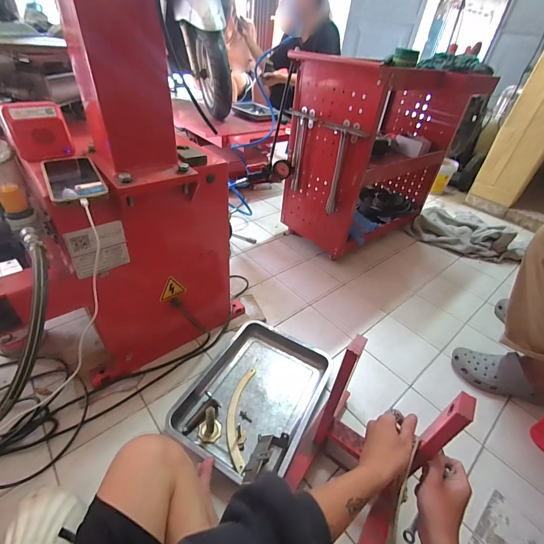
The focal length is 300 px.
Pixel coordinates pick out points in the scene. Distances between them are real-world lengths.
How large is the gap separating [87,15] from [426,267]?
4.425 ft

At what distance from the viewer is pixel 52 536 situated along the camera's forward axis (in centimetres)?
48.4

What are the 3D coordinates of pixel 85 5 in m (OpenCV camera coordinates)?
(-0.243, -0.348, 0.387)

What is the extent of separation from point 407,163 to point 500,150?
537mm

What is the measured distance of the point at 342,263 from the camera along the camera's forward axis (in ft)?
4.166

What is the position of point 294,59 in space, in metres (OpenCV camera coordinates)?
(0.071, -0.684, 0.957)

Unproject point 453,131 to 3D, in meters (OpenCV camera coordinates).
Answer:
(0.733, -0.568, 1.203)

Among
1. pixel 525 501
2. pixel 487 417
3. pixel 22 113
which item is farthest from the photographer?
pixel 487 417

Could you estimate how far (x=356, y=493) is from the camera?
387 mm

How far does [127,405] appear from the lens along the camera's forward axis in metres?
0.734

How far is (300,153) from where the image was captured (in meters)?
1.110

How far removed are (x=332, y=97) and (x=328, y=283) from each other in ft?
2.058

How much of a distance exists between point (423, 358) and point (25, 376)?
97.3 centimetres

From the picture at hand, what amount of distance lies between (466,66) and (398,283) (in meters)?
0.786

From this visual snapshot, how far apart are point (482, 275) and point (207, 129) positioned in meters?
1.446

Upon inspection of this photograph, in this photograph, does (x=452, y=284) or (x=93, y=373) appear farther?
(x=452, y=284)

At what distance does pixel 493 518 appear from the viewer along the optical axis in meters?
0.612

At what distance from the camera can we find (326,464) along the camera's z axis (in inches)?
26.27

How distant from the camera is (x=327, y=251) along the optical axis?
4.046ft

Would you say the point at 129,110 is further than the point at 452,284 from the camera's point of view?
No

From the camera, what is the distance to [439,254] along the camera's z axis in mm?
1381

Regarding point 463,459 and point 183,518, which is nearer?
point 183,518

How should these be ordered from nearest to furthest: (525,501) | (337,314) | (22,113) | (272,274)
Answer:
(22,113), (525,501), (337,314), (272,274)
